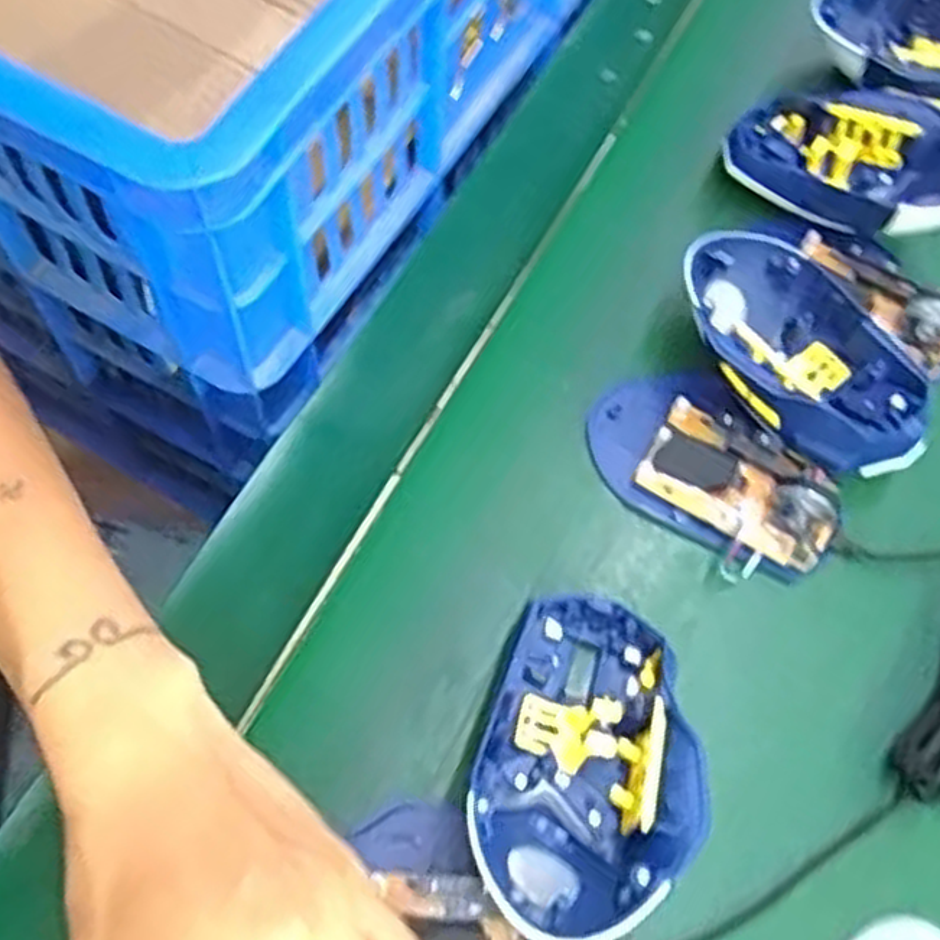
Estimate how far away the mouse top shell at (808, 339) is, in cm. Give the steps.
Edge pixels: (696, 240), (909, 466)
True size ≈ 13.5 cm
Apparent size = √((909 − 696)² + (466 − 240)²) = 311 px
Focal length ≈ 1000 px
Depth = focal length × true size / apparent size = 1000 × 13.5 / 311 = 43.4 cm
